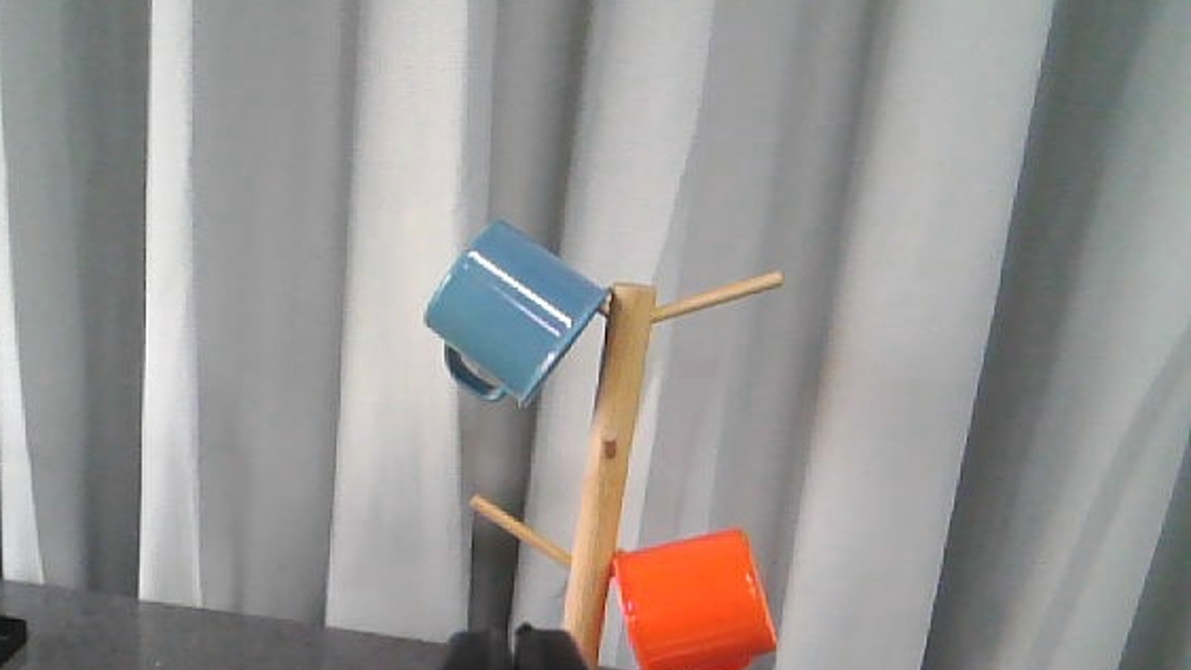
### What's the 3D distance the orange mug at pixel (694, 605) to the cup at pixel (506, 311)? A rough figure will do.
around 17 centimetres

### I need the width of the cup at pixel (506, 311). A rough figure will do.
around 7 centimetres

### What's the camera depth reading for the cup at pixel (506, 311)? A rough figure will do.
around 48 centimetres

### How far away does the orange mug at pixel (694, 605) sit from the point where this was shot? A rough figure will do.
around 51 centimetres

